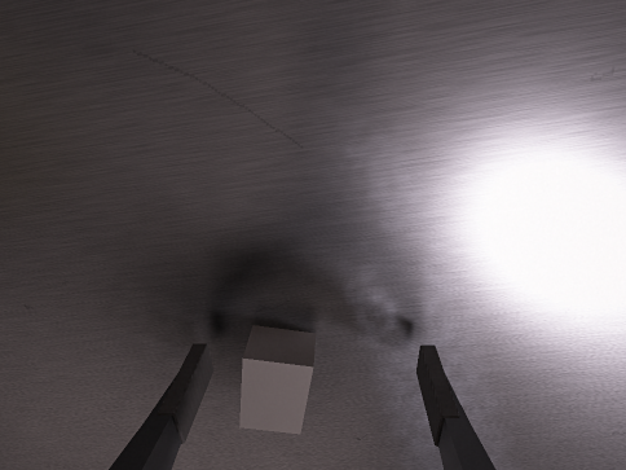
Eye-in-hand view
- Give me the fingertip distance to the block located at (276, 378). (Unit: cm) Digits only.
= 1.7
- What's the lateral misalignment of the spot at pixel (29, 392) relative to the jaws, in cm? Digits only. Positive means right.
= -14.4
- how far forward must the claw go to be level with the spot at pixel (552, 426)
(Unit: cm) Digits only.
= 1.1
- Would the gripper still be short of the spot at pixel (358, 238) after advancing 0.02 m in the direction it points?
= No
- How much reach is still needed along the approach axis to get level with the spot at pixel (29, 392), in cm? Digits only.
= 1.0
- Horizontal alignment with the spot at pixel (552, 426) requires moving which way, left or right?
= right
